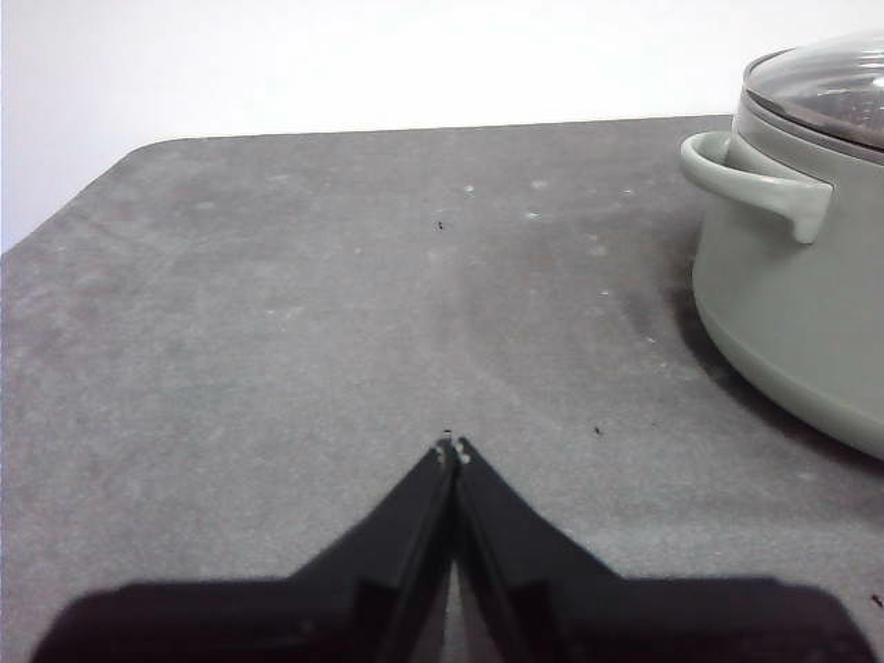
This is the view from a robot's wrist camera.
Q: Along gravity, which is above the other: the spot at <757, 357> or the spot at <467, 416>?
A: the spot at <757, 357>
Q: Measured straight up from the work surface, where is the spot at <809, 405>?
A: 28 mm
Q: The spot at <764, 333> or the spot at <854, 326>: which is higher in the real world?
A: the spot at <854, 326>
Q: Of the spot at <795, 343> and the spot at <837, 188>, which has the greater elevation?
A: the spot at <837, 188>
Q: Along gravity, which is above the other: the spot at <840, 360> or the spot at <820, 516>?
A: the spot at <840, 360>
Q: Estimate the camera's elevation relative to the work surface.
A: 211 mm
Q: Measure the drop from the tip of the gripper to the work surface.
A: 116 mm
